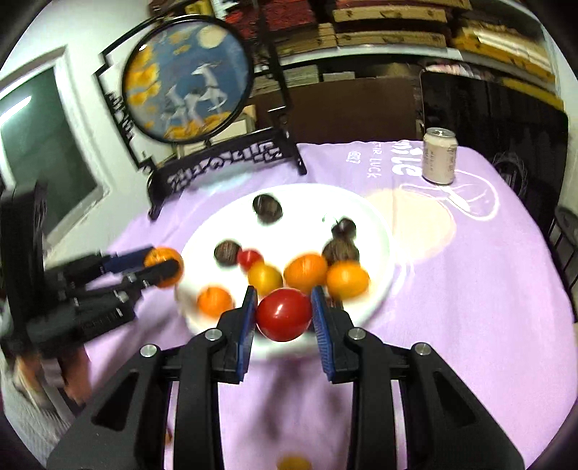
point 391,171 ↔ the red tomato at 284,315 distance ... 37.9 cm
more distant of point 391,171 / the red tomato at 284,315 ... point 391,171
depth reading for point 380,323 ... 18.3 cm
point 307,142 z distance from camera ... 111.5 cm
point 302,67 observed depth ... 89.3 cm
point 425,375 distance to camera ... 4.9 cm
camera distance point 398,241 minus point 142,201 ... -98.0 cm
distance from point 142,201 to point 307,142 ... 110.0 cm
